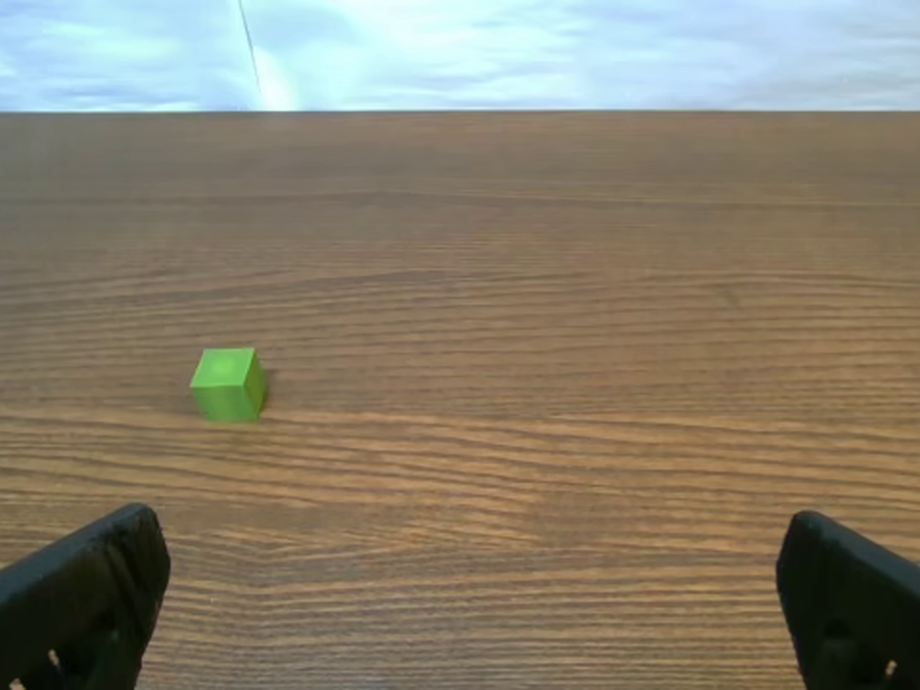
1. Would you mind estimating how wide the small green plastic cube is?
~1.4 in
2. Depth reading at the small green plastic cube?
~12.2 in
